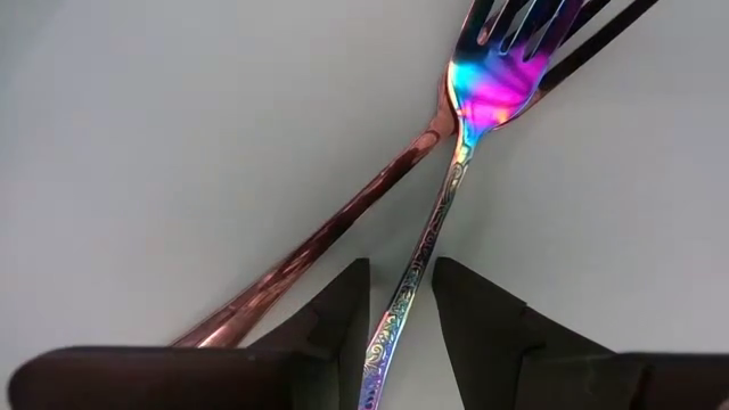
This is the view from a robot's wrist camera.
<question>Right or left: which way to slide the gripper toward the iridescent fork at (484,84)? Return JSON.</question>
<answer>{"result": "right"}</answer>
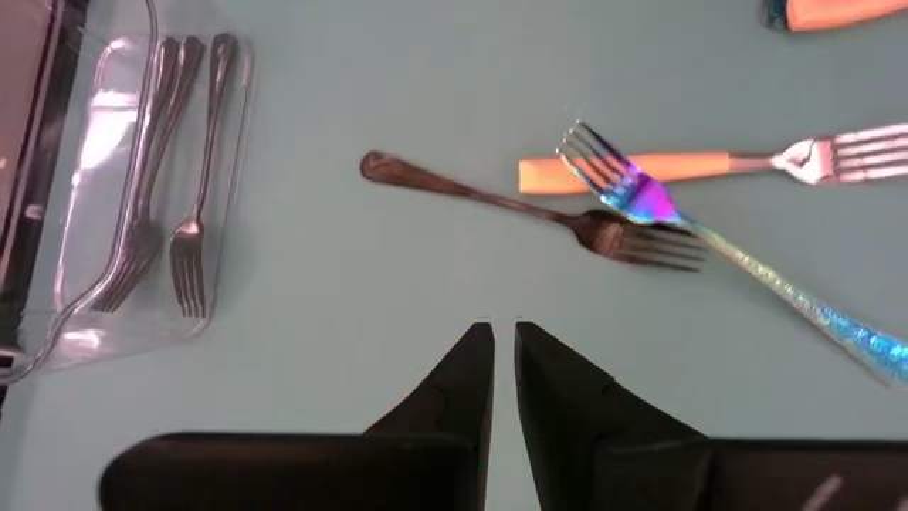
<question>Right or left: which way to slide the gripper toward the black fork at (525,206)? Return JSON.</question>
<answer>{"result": "right"}</answer>
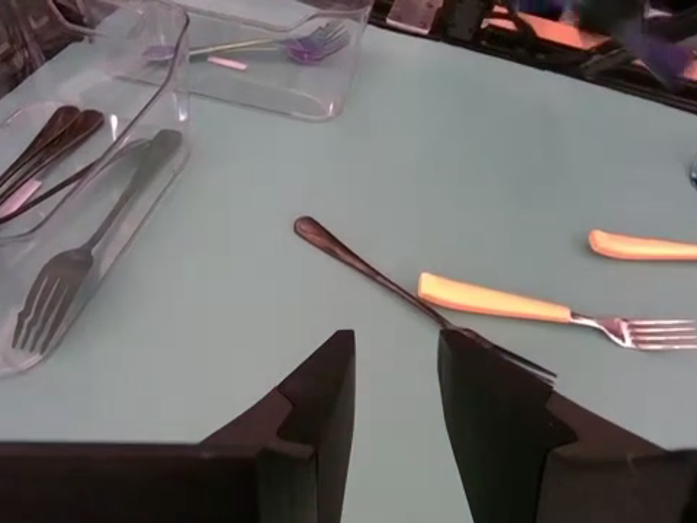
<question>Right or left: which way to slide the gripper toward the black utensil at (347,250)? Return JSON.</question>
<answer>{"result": "left"}</answer>
